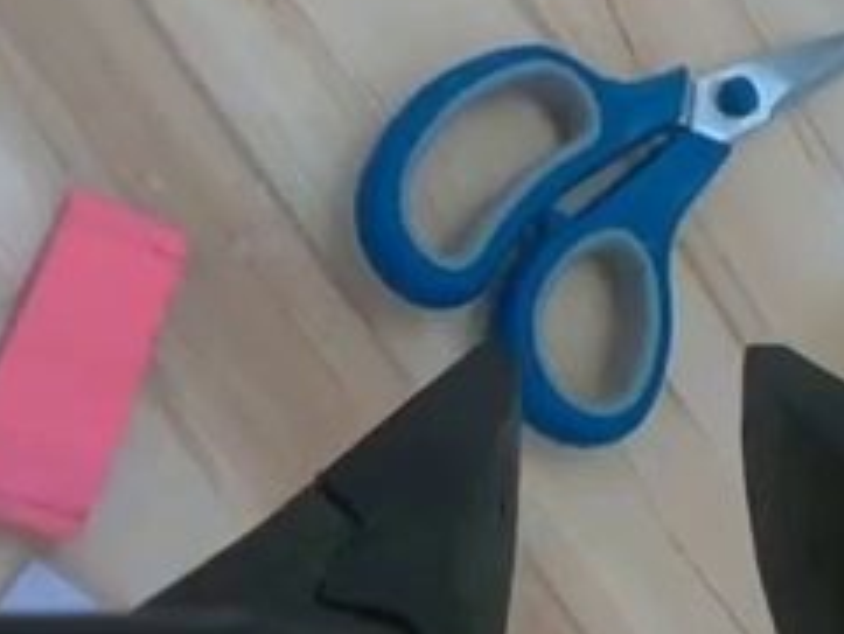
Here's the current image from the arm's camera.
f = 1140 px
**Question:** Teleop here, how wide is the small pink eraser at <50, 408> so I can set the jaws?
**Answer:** 19 millimetres

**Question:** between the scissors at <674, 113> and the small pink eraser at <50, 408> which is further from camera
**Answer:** the scissors

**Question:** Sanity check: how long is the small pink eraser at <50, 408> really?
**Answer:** 47 millimetres

